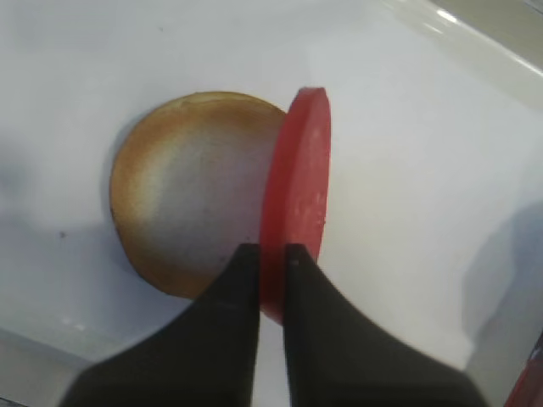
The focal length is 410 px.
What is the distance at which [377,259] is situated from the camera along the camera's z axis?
0.688 feet

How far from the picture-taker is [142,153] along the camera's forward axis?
0.171 meters

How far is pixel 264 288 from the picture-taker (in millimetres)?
114

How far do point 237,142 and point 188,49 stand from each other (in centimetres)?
4.8

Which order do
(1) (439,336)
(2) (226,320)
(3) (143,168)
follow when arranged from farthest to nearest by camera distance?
(1) (439,336), (3) (143,168), (2) (226,320)

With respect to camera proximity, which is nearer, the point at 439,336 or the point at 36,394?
the point at 36,394

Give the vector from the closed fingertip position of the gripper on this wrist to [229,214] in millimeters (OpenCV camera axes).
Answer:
(-19, -15, 56)

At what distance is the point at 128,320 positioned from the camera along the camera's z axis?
0.633 ft

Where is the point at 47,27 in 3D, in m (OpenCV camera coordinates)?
(-0.094, -0.068, 0.173)

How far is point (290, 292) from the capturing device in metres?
0.092

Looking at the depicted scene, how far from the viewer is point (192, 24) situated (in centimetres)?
18.3

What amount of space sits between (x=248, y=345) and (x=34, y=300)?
0.146 metres

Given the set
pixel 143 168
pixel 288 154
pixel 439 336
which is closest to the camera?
pixel 288 154

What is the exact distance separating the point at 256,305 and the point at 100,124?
12.1cm

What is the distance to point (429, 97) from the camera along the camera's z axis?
0.674 feet

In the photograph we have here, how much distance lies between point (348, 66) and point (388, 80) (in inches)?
0.83

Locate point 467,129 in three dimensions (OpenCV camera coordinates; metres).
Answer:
(0.098, -0.031, 0.210)

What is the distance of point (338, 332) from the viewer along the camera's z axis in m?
0.071

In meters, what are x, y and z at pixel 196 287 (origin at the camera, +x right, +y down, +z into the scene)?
(-0.034, 0.042, 0.182)

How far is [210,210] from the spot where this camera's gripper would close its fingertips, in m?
0.063

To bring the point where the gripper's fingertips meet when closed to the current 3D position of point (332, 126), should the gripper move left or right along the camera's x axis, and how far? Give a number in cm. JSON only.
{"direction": "right", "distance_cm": 2.8}

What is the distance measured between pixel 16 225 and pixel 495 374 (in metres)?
0.249

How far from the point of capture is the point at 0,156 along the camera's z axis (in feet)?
0.578

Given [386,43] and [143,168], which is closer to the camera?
[143,168]

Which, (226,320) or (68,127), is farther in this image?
(68,127)

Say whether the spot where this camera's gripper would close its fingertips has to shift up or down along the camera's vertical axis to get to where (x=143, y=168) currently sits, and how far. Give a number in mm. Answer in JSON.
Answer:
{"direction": "up", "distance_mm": 34}
